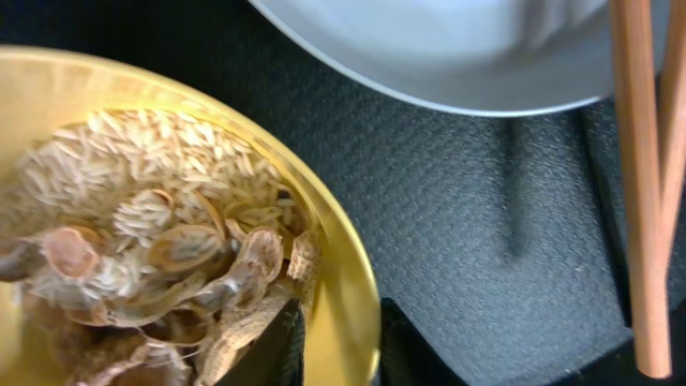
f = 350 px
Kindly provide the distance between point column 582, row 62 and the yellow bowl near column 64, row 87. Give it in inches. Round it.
About 6 inches, straight-line.

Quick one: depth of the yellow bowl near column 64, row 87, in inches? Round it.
Roughly 3 inches.

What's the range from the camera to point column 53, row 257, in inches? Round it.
Roughly 4 inches from the viewpoint.

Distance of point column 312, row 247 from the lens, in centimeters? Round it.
Roughly 11 centimeters.

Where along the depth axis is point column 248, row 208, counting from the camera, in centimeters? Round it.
Its depth is about 10 centimeters.

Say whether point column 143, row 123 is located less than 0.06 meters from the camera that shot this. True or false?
False

